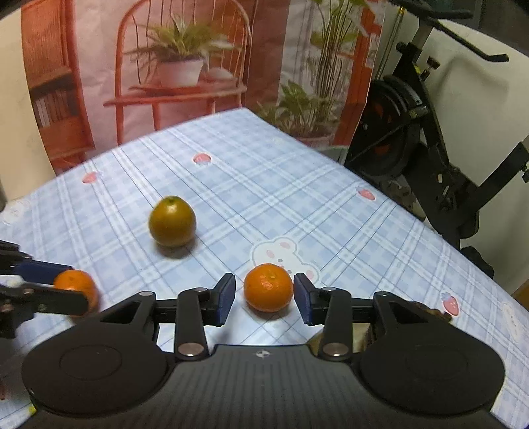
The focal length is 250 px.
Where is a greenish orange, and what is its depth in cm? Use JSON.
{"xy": [172, 221], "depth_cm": 18.8}
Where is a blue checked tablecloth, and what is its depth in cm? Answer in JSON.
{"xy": [298, 185], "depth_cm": 29.6}
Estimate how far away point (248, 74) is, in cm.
68.5
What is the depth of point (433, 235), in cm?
26.4
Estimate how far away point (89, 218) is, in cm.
22.2
